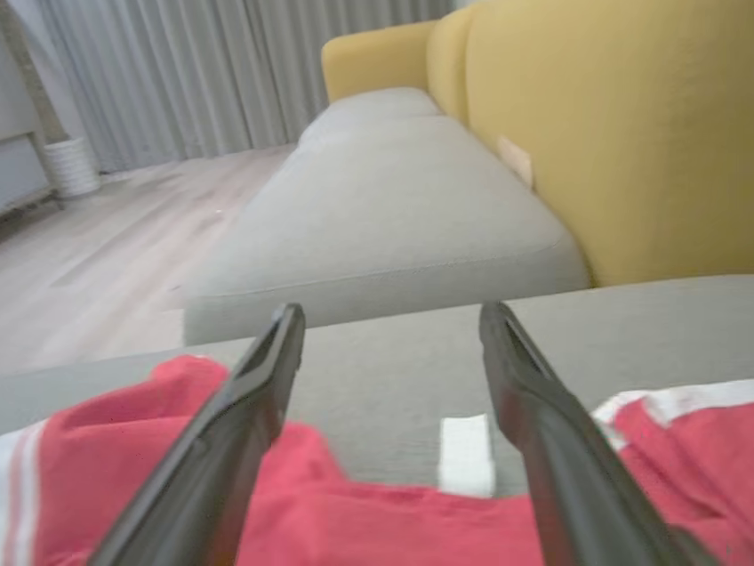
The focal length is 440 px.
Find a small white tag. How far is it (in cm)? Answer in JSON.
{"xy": [466, 471], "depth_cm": 23.0}
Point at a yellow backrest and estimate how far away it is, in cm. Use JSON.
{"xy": [707, 70], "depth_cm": 39.6}
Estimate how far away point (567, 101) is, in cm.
62.0
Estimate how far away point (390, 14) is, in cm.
321.5
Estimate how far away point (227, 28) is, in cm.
321.9
